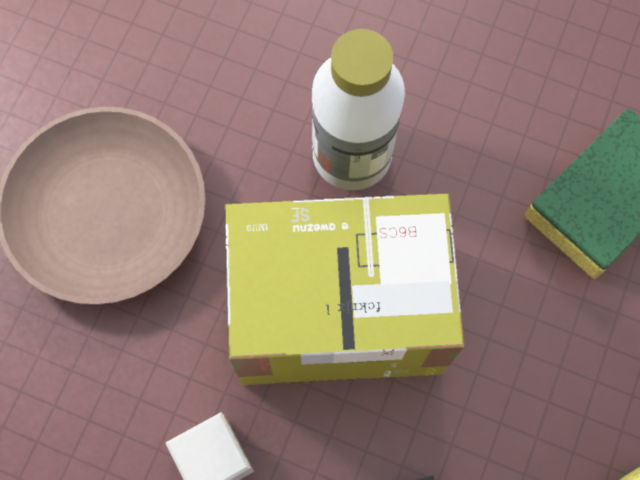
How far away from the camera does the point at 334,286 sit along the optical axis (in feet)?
1.511

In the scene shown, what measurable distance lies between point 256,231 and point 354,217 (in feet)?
0.162

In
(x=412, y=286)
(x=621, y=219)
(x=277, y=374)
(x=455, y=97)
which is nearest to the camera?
(x=412, y=286)

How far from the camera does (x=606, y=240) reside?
0.529 meters

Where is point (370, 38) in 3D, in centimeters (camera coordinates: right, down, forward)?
(2.4, -9.8, 45.8)

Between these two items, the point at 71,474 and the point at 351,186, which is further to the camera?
the point at 351,186

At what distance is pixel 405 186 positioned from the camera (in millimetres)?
565

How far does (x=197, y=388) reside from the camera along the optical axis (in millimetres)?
529

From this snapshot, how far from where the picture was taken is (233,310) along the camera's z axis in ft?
1.498

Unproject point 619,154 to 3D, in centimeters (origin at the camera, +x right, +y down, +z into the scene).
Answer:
(17.3, -4.9, 54.5)

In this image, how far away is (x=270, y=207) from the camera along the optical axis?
0.472 m

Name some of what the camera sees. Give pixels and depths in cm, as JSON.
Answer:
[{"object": "sponge", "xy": [595, 199], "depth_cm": 53.6}, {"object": "block", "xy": [210, 452], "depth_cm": 48.7}]

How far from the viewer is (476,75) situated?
1.926 feet

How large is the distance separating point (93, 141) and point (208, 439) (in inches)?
7.64

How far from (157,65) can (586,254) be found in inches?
11.12

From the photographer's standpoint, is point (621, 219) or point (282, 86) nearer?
point (621, 219)

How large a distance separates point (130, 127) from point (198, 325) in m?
0.125

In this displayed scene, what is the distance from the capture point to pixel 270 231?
469 millimetres
